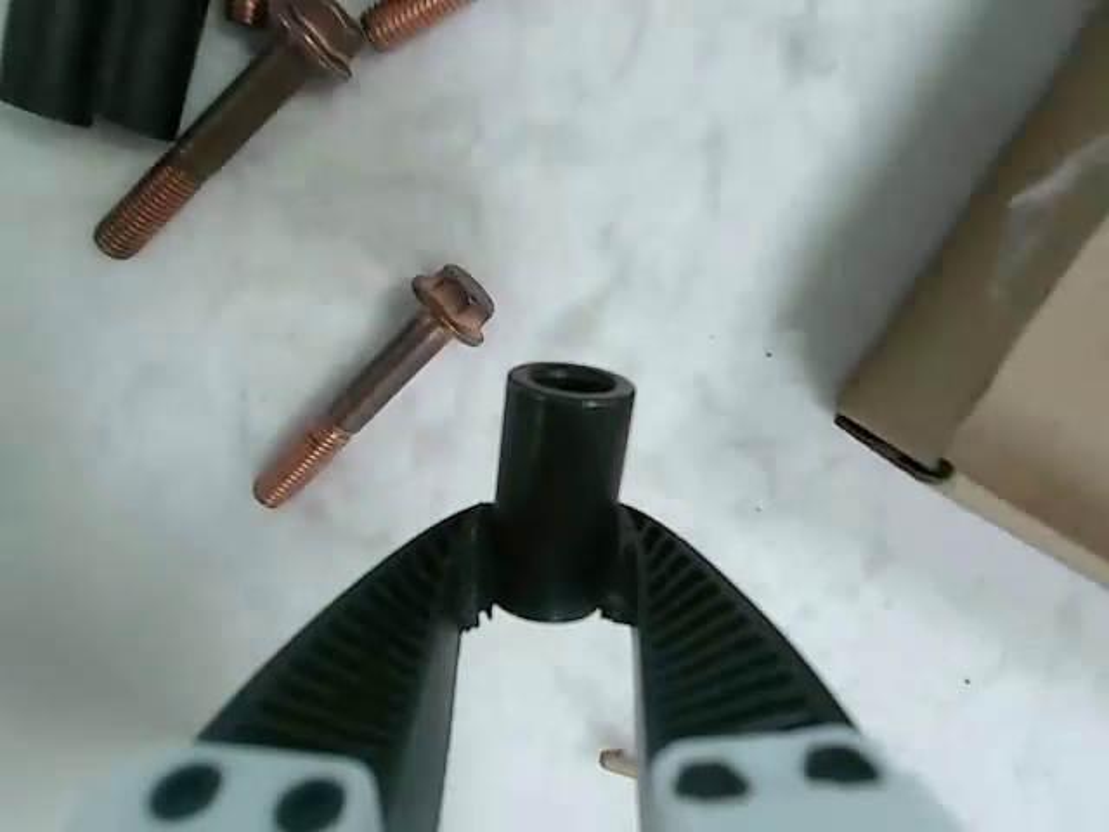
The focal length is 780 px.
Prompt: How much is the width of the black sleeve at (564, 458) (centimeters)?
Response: 1.8 cm

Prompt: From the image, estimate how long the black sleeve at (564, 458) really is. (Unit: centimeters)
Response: 4.0 cm

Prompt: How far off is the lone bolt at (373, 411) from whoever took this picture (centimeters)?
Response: 17.6 cm

